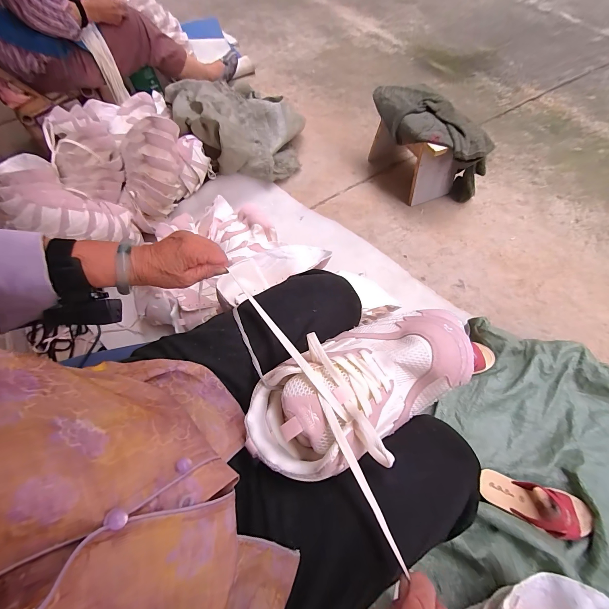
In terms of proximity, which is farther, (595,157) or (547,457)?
(595,157)

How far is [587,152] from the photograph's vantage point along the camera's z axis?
1.163 metres

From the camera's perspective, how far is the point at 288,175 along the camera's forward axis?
43.36 inches

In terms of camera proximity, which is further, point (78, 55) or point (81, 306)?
point (78, 55)

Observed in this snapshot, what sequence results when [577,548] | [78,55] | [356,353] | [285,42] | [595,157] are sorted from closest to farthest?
[356,353], [577,548], [78,55], [595,157], [285,42]

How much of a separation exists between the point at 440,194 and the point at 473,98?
0.720 m

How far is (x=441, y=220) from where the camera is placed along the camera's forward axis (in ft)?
3.300

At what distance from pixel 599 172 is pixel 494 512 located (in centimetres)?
130.6

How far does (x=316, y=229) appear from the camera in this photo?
3.295ft

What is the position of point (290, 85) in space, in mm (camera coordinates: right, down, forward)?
(-72, -1095, 1437)

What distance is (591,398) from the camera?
2.342 feet

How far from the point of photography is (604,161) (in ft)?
3.747

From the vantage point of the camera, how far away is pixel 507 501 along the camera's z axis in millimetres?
606

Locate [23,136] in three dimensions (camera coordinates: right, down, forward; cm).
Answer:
(-126.0, -75.4, 128.9)

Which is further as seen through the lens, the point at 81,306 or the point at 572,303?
the point at 572,303

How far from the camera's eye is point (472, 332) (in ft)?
2.507

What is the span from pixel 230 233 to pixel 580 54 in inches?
83.77

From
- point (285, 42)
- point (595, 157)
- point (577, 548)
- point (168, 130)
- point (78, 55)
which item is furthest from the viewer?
point (285, 42)

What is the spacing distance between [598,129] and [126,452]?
191.7 cm

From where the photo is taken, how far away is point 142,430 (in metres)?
0.206

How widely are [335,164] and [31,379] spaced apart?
1197 millimetres

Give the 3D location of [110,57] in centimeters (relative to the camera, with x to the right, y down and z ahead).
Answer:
(-68.8, -87.5, 101.6)

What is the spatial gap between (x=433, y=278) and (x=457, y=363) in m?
0.675
